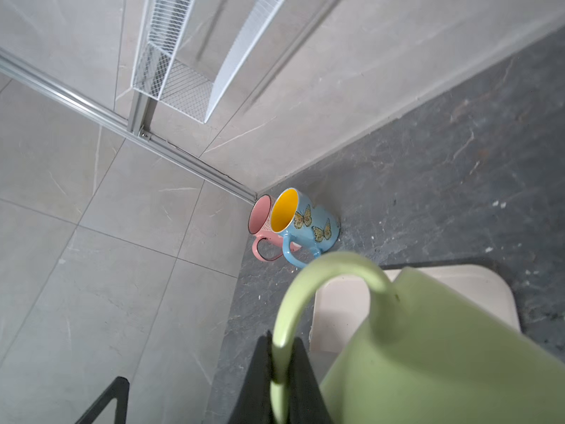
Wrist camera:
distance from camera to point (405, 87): 44.6 cm.
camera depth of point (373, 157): 47.2 cm.
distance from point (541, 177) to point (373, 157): 24.3 cm.
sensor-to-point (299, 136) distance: 61.3 cm.
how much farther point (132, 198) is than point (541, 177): 42.2 cm.
